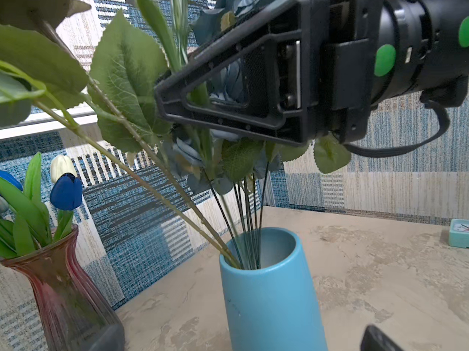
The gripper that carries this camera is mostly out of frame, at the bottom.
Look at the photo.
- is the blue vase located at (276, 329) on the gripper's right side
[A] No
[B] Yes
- [B]
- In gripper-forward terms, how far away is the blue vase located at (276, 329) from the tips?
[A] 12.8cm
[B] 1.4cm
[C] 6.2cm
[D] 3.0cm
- [C]
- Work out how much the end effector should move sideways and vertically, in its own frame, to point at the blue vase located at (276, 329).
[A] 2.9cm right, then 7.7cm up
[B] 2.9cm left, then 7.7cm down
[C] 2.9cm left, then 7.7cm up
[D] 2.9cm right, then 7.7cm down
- [D]
